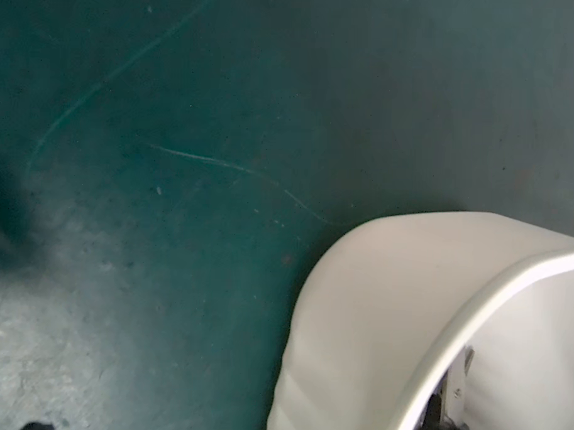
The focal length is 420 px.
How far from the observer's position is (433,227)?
0.166m

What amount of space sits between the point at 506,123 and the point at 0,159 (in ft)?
0.687

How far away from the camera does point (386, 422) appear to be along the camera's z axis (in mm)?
117

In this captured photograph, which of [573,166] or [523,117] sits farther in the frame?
[573,166]

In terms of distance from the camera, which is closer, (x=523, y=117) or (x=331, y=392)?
(x=331, y=392)

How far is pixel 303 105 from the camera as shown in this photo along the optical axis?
0.139 m

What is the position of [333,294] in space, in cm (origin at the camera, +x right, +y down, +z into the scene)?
(1.5, 2.6, 15.0)

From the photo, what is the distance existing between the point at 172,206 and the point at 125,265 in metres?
0.021

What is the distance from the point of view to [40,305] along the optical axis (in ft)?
0.362

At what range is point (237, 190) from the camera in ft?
0.445

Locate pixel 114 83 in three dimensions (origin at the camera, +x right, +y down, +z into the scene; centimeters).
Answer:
(-4.4, -3.1, 10.2)

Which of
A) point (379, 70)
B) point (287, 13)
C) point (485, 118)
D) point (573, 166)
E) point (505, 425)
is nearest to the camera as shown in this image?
point (287, 13)

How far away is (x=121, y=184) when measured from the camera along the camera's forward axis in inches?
4.40

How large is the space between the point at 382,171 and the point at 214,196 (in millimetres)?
74

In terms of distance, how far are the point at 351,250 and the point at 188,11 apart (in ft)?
0.307

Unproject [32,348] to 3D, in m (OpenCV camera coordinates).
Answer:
(-0.073, 0.036, 0.113)

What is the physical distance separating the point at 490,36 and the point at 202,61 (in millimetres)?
129

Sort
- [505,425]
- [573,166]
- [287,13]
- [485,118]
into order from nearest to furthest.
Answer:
[287,13]
[485,118]
[505,425]
[573,166]

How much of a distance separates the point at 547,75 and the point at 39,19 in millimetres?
222

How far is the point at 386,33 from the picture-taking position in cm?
14.9

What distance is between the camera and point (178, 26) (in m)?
0.107

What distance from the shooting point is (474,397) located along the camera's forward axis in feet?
0.834
